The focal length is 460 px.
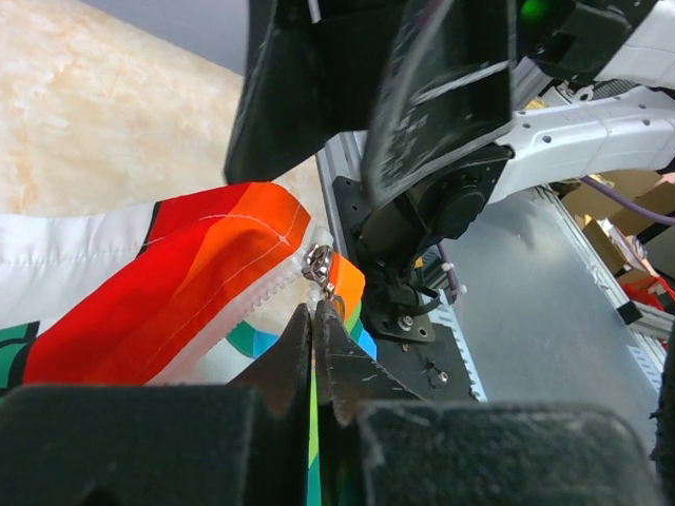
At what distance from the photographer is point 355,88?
0.20m

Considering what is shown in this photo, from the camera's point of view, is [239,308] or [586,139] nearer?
[239,308]

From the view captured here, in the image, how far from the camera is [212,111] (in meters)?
0.46

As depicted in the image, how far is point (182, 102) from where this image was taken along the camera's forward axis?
1.449ft

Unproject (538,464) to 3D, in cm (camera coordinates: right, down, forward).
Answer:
(1.4, 1.4, 3.2)

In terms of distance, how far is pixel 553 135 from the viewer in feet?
1.21

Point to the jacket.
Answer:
(126, 274)

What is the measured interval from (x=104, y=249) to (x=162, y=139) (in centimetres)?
14.6

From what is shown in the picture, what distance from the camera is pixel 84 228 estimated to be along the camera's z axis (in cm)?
28.5

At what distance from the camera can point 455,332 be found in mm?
438

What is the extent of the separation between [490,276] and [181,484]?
55.9cm

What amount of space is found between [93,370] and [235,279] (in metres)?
0.05

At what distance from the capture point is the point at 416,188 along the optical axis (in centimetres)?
35.7

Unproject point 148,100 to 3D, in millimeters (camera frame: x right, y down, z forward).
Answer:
(-176, -141, 413)

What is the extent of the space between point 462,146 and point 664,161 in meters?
0.36

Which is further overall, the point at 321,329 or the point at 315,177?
the point at 315,177

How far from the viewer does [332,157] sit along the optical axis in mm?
536

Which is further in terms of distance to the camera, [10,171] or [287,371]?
[10,171]
